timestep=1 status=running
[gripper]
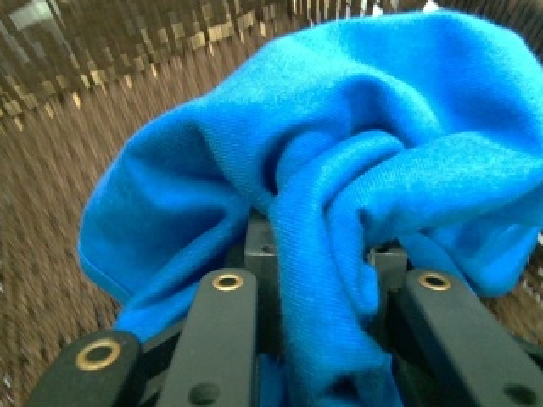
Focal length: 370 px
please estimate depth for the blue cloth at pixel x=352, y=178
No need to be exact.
Looks like 82 millimetres.
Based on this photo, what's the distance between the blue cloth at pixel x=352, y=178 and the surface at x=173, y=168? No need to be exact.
Straight line: 45 millimetres.
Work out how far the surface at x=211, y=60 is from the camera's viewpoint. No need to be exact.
Around 291 millimetres.
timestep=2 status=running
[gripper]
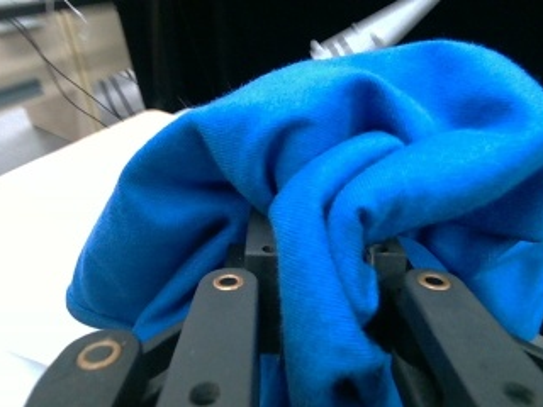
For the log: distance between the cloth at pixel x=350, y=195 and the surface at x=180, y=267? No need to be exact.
My estimate is 58 millimetres.
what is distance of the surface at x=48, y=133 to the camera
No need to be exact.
That's 1805 millimetres.
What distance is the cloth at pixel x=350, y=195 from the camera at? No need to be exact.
79 millimetres, roughly.
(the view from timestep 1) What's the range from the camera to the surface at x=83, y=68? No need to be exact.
It's 274 millimetres away.
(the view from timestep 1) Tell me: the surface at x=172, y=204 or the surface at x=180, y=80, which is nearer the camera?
Looks like the surface at x=172, y=204.
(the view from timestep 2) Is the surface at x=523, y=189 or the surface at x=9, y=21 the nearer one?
Looks like the surface at x=523, y=189.
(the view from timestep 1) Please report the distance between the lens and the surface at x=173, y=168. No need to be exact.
I'd estimate 94 millimetres.
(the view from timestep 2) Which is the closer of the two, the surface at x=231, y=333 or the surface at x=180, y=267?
It's the surface at x=231, y=333.
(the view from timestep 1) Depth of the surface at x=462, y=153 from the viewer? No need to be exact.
77 millimetres from the camera.
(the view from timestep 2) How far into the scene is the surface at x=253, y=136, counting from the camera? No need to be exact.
About 83 millimetres.
